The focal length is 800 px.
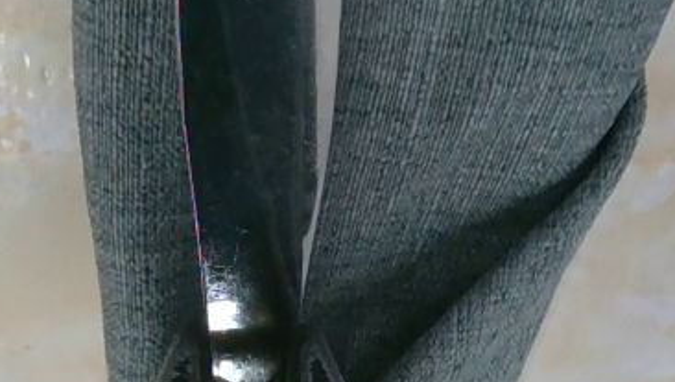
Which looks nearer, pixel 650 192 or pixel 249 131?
pixel 249 131

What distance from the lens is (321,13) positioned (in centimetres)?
12.5

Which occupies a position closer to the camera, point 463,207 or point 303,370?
point 303,370

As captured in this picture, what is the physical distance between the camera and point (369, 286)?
15.2cm

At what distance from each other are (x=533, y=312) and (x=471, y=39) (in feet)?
0.204

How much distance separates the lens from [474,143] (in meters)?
0.138

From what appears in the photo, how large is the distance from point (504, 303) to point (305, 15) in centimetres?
7.1

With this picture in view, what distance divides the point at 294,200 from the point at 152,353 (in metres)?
0.044

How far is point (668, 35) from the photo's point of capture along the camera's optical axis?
15.5 centimetres

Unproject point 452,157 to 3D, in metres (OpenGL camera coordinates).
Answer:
(0.019, 0.006, -0.139)

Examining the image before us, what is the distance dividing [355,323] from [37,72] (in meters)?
0.075

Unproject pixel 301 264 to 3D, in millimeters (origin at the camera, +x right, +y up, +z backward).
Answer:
(-7, -13, -141)

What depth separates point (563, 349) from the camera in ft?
0.636

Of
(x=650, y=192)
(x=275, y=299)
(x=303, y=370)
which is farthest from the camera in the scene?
(x=650, y=192)

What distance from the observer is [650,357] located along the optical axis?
19.9 centimetres

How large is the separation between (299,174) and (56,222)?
0.057 meters

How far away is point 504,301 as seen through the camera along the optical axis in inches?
6.22

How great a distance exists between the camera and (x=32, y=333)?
0.552 ft

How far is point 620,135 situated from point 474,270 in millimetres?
36

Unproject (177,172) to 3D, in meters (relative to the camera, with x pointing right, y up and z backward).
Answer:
(-0.026, 0.003, -0.129)

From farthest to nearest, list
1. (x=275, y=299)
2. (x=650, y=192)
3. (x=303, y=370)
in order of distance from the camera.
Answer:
(x=650, y=192), (x=275, y=299), (x=303, y=370)

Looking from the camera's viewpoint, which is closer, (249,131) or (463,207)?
(249,131)

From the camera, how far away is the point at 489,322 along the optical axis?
0.524 feet
